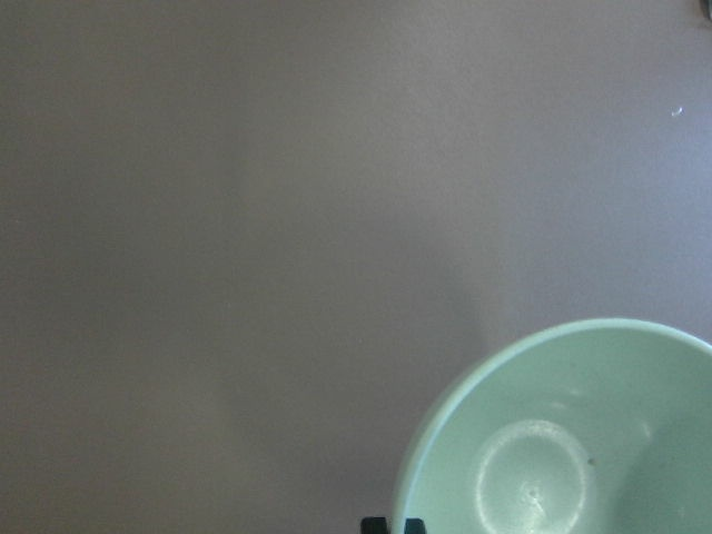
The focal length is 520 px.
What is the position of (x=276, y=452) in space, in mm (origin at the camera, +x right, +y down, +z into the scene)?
(-38, 87, 247)

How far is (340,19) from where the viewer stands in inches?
11.36

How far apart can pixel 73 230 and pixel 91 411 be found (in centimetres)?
8.3

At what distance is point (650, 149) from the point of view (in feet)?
1.066

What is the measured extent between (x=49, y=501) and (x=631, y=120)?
0.376m

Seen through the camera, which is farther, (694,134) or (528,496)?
(694,134)

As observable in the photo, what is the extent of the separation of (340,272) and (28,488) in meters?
0.169

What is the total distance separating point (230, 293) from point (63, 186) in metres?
0.092

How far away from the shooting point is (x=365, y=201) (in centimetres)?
27.6

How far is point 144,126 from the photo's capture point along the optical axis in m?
0.255

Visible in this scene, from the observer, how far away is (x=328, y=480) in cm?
25.0

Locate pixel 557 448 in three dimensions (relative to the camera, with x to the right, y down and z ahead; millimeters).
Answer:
(82, 73, 210)

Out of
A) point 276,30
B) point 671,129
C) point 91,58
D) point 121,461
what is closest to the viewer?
point 121,461

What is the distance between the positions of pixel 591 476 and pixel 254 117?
22.8 cm

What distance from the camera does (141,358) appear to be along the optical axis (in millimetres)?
239

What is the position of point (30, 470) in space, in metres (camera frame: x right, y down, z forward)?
(-0.141, 0.086, 0.222)

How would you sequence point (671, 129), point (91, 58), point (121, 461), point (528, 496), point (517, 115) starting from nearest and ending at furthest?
point (528, 496), point (121, 461), point (91, 58), point (517, 115), point (671, 129)

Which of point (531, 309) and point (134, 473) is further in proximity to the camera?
point (531, 309)

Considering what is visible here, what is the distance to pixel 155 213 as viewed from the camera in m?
0.250

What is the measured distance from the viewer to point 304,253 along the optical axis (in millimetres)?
264

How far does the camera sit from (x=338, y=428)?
0.255 m

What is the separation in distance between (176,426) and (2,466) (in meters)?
0.072

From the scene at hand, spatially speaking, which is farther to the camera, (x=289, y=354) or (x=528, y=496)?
(x=289, y=354)
